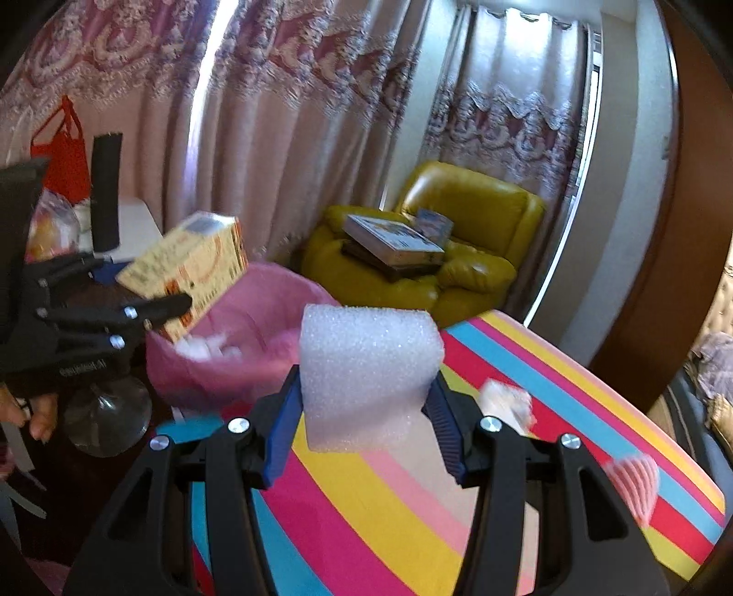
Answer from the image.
[request] Which is at a greater distance from the camera, the surface at 325,179 or the surface at 386,420?
[reply] surface at 325,179
[request] Is the surface at 484,328 less than 32 inches away from where the picture was taken?
[reply] yes
[request] Which of the surface at 426,515 and the surface at 451,227 is the camera farther from?
[reply] surface at 451,227
[request] Along the camera's optical axis, how much farther is the surface at 588,179 than the surface at 161,204, in inches?
[reply] 9.6
